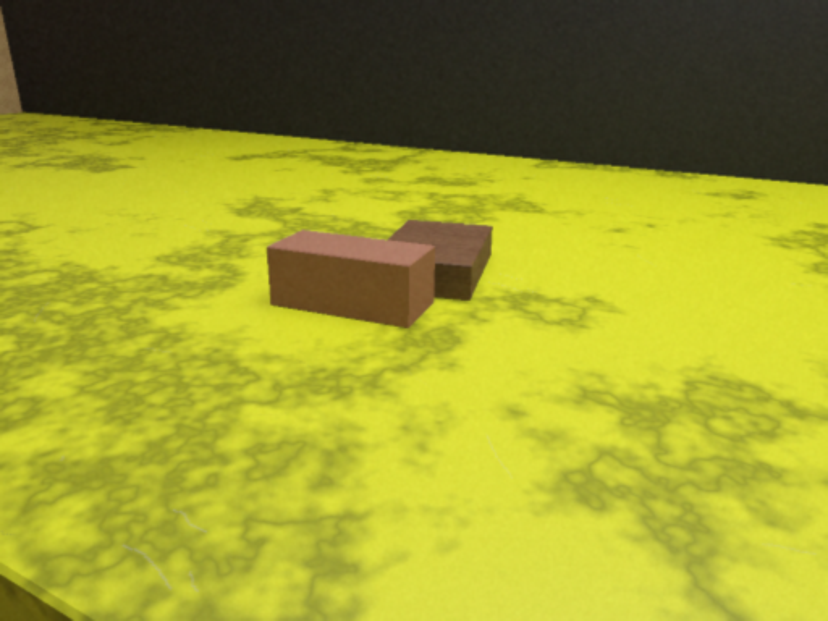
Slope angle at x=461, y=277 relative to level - 89 degrees
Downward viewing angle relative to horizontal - 22 degrees
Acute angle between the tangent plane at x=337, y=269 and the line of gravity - 0 degrees
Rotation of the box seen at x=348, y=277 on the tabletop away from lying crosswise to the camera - 22 degrees
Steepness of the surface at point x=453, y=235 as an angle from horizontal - 0 degrees
